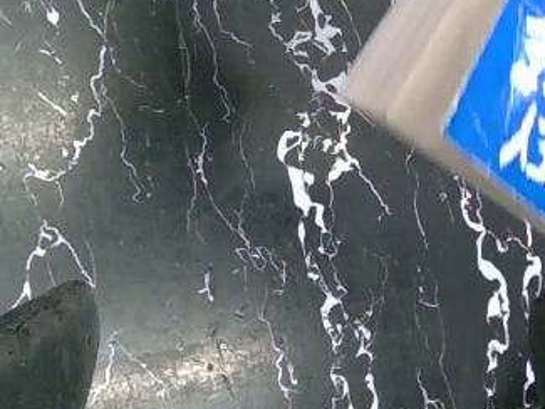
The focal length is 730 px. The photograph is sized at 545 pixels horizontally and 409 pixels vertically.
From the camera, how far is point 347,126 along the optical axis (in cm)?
45.9

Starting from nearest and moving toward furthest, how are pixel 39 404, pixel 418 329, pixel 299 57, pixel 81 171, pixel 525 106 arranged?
pixel 39 404 → pixel 525 106 → pixel 81 171 → pixel 299 57 → pixel 418 329

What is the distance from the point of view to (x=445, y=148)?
18.0 centimetres

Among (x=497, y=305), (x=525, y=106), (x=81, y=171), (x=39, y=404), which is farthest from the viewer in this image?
(x=497, y=305)

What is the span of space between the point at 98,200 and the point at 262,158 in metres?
0.100

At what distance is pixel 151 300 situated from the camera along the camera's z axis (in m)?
0.392

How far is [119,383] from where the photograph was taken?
382 mm

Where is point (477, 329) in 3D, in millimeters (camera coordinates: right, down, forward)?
(145, 88, 502)

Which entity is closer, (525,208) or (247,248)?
(525,208)

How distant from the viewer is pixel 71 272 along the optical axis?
37.3cm

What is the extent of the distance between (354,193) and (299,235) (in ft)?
0.160

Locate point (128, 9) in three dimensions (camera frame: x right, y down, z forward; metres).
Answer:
(-0.076, -0.105, 0.396)

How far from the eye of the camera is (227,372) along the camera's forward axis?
16.15 inches

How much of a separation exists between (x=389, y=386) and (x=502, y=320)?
10.9cm

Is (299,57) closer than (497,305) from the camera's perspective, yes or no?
Yes

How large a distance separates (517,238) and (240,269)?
227mm

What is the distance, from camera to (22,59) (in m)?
0.369

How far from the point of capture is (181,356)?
15.69 inches

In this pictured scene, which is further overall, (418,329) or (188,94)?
(418,329)

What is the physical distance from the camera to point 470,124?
0.177 m

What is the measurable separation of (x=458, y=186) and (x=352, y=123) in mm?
97

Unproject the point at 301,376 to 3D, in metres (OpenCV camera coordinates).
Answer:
(0.018, 0.103, 0.432)

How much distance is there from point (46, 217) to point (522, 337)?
0.347m
